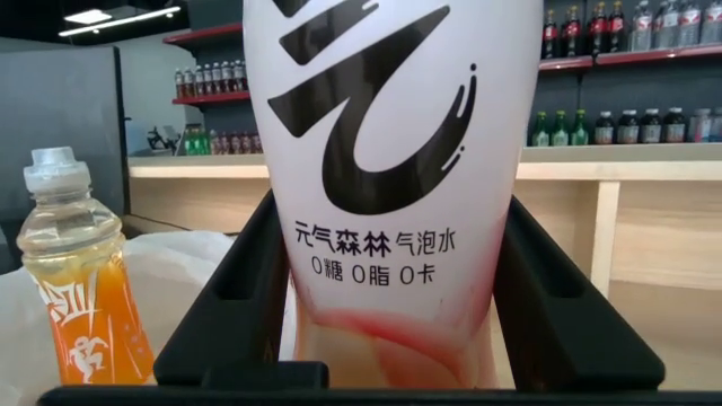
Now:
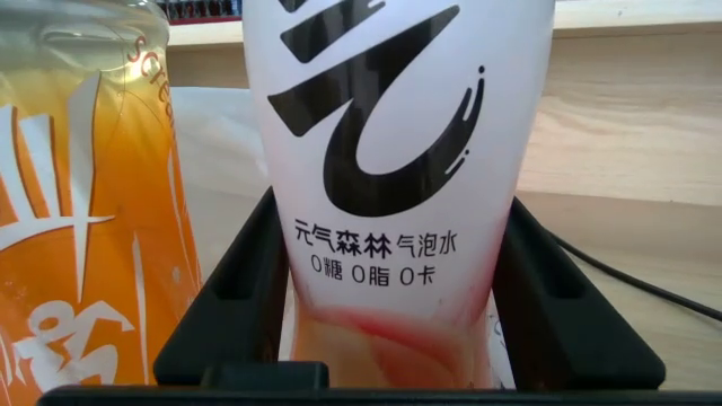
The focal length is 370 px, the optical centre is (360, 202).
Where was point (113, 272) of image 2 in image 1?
[104, 330]
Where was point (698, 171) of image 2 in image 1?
hidden
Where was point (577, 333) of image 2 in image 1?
on the gripper
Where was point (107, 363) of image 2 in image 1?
[101, 361]
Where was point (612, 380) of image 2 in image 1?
on the gripper
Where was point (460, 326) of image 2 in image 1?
on the gripper
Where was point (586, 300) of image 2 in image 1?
on the gripper
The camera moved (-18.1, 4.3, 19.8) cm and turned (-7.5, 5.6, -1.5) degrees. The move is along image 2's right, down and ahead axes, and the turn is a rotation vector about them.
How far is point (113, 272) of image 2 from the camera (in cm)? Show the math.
In image 1: (104, 330)
Lens distortion: small
With the camera's turn undone = (104, 330) rotated by (7.5, -5.6, 1.5) degrees = (54, 278)
Disparity in x = 54 - 113 = -59 px
Pixels from centre = 54 - 360 = -306 px
Depth = (focal length · move right - pixels from centre · move ahead) / disparity = (370 · (-18.1) - (-306) · 19.8) / (-59) = (-6697 - (-6058.8)) / (-59) = -638.2 / (-59) = 10.8 cm
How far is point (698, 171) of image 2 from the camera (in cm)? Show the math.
In image 1: hidden, so can't triangulate
Depth by eye ≈ 35.6 cm
